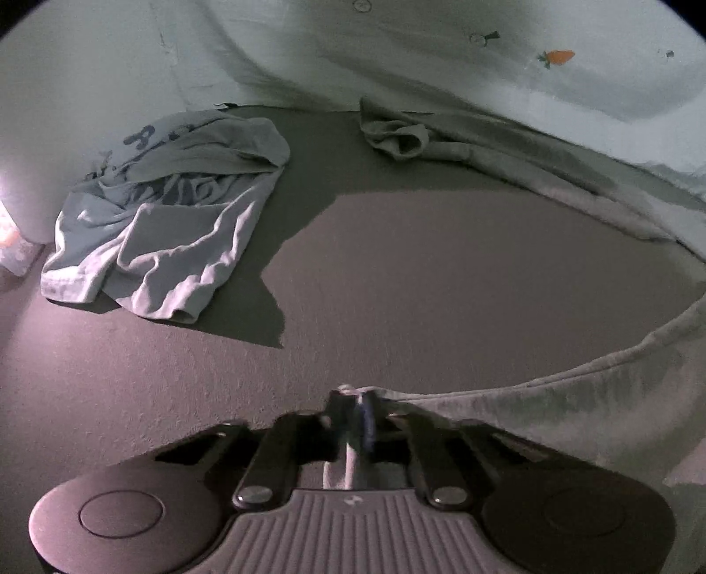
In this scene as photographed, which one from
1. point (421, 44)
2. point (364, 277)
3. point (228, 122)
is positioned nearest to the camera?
point (364, 277)

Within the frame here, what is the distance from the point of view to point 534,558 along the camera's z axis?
3.6 cm

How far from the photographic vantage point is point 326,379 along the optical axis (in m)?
0.179

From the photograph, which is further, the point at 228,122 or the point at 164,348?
the point at 228,122

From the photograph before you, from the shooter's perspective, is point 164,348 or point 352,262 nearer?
point 164,348

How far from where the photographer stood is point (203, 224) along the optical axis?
23.8 cm

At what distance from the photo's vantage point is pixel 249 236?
0.245 meters

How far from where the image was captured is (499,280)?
0.740 ft

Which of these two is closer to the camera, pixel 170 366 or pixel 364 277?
pixel 170 366

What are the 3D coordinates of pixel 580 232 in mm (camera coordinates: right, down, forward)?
(232, -82, 270)

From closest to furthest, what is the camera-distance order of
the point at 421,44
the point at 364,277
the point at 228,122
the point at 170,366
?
1. the point at 170,366
2. the point at 364,277
3. the point at 228,122
4. the point at 421,44

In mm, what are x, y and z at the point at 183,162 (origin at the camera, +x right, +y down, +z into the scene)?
(-160, -142, 256)

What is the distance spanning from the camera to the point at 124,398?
166 mm

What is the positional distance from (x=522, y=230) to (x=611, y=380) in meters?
0.157

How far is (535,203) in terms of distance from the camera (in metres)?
0.297

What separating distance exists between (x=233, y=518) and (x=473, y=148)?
1.338ft

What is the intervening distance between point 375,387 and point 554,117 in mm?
574

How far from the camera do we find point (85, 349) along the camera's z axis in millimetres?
183

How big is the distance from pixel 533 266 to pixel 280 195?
0.758 ft

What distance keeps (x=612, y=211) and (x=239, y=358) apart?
0.440 meters

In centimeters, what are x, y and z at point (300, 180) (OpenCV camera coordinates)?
(-5.2, -13.0, 30.3)

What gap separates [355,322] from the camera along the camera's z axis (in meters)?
0.202

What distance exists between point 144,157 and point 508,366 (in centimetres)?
35.8
